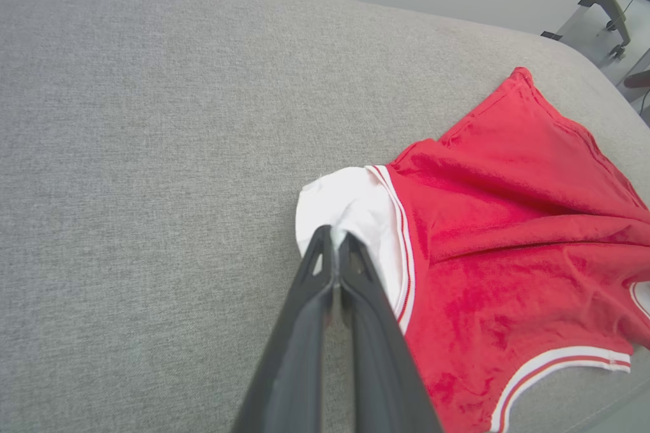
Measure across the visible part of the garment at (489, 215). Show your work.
Real size ≈ 20.7 cm
Opposite edges: (444, 134), (573, 365)
Apparent size = √((573 - 444)² + (365 - 134)²) = 265 px
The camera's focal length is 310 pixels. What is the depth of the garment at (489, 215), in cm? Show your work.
Depth = focal length · real size / apparent size = 310 · 20.7 / 265 = 24.2 cm
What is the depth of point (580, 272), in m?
0.228
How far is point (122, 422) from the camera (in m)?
0.142
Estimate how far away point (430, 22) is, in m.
0.405
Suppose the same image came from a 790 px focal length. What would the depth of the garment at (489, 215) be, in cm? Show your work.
Depth = focal length · real size / apparent size = 790 · 20.7 / 265 = 61.7 cm
